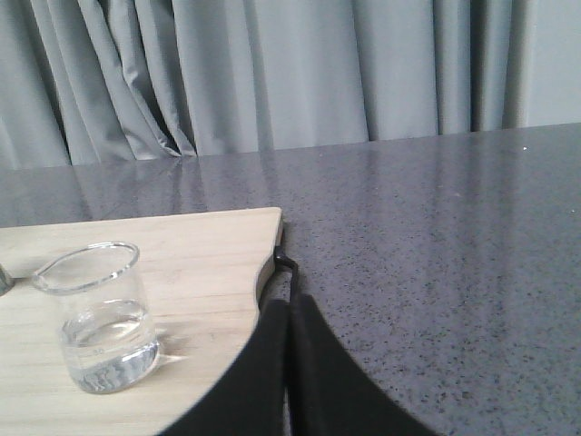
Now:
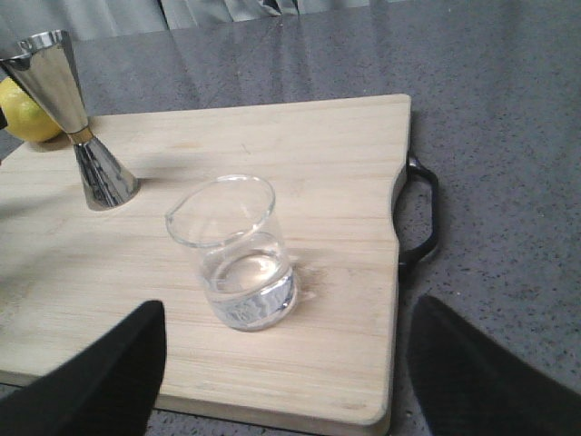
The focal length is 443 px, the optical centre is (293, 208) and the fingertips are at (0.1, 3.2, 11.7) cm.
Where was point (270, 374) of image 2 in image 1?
[121, 426]
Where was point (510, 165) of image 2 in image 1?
[358, 257]
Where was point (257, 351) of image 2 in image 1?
[111, 409]
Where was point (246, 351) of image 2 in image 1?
[100, 411]
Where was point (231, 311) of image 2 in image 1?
[89, 375]
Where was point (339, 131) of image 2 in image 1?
[218, 233]
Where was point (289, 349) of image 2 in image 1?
[144, 403]
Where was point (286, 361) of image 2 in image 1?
[139, 413]
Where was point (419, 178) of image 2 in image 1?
[286, 268]
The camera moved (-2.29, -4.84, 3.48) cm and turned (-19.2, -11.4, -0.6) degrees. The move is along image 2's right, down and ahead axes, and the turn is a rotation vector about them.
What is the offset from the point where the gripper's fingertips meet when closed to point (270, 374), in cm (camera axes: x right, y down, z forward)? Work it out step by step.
In image 1: (121, 426)
Lens distortion: small
With the camera's turn undone = (121, 426) rotated by (19.2, 11.4, 0.6) degrees = (227, 255)
Shift in y = 255 − 374 = -119 px
Pixels from centre = 255 − 208 = 47 px
Depth = (focal length × move down − pixels from centre × move ahead) / shift = (443 × (-4.84) − 47 × 3.48) / (-119) = (-2144.12 − 163.56) / (-119) = -2307.68 / (-119) = 19.4 cm
Right of the camera = (x − centre x) × depth / focal length = (270 − 293) × 19.4 / 443 = -1.0 cm
Down from the camera = (y − centre y) × depth / focal length = (374 − 208) × 19.4 / 443 = 7.3 cm
From the fingertips = (right, down, depth) − fingertips = (-1.0, 7.3, 19.4) − (0.1, 3.2, 11.7) = (-1.1, 4.1, 7.7) cm
Between the fingers? no
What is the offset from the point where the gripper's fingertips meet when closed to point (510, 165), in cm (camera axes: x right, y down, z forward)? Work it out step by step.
In image 1: (358, 257)
Lens distortion: small
With the camera's turn undone = (358, 257) rotated by (19.2, 11.4, 0.6) degrees = (455, 106)
Shift in y = 106 − 165 = -59 px
Pixels from centre = 106 − 208 = -102 px
Depth = (focal length × move down − pixels from centre × move ahead) / shift = (443 × (-4.84) − (-102) × 3.48) / (-59) = (-2144.12 − (-354.96)) / (-59) = -1789.16 / (-59) = 30.3 cm
Right of the camera ≈ 14.6 cm
Down from the camera ≈ -2.9 cm
From the fingertips = (right, down, depth) − fingertips = (14.6, -2.9, 30.3) − (0.1, 3.2, 11.7) = (14.5, -6.1, 18.6) cm
Between the fingers? no
